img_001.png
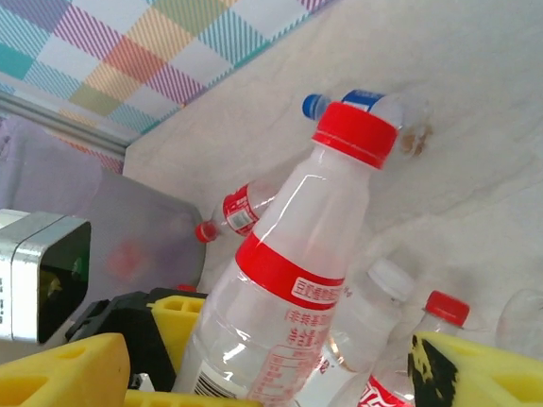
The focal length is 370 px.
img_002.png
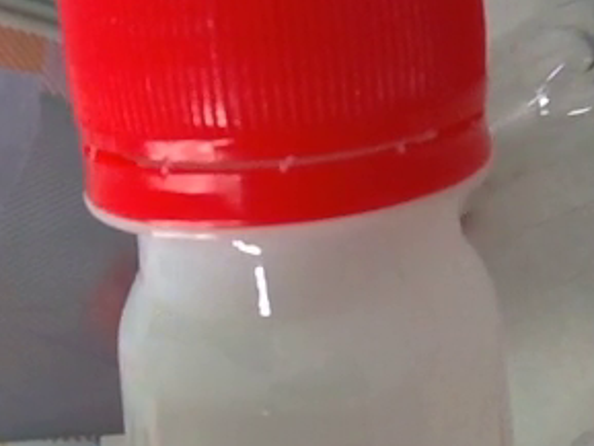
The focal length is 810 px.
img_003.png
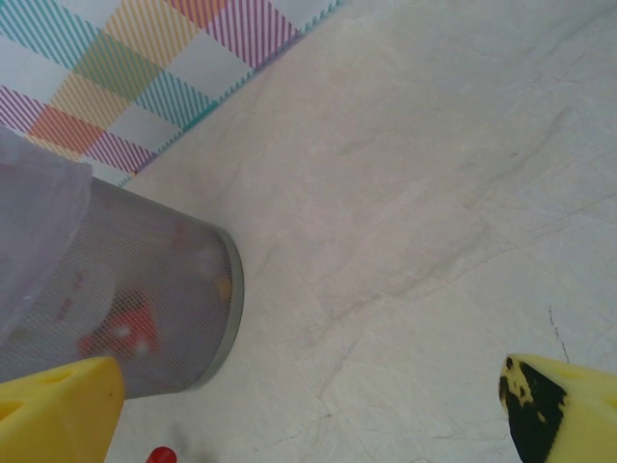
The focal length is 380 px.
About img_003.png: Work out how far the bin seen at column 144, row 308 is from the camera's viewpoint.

0.344 m

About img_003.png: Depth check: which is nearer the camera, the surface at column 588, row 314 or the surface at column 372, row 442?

the surface at column 588, row 314

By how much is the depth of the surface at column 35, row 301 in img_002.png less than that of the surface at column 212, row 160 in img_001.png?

0.209 m

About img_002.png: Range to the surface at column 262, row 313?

0.054 m

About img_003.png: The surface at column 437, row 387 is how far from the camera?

0.271 m

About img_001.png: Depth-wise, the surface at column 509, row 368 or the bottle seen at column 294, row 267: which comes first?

the surface at column 509, row 368

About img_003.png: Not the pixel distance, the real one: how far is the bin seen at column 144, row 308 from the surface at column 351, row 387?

0.196 m

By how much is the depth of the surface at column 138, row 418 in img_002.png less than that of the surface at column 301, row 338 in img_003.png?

0.299 m

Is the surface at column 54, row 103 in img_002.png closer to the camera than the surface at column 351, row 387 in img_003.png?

nope

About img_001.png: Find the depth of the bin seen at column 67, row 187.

0.418 m

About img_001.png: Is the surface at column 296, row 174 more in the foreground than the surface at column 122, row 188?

yep

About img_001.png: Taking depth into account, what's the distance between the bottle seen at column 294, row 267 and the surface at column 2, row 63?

0.813 m

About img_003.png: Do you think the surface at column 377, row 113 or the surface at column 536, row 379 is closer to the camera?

the surface at column 536, row 379

